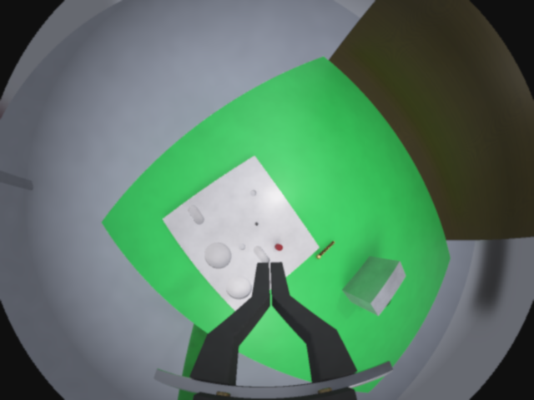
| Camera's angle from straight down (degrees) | 16 |
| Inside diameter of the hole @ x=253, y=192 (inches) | 0.4 |
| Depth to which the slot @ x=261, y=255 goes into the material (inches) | 0.3 |
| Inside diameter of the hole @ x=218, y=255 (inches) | 1.6 |
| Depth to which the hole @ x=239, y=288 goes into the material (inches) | 0.3 |
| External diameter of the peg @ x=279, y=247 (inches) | 0.4 |
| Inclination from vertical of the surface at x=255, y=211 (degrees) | 90 |
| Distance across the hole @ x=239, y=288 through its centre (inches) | 1.6 |
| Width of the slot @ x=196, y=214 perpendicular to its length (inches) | 0.6 |
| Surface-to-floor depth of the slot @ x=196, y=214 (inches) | 0.2 |
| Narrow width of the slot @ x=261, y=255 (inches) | 0.5 |
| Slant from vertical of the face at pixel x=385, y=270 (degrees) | 0 |
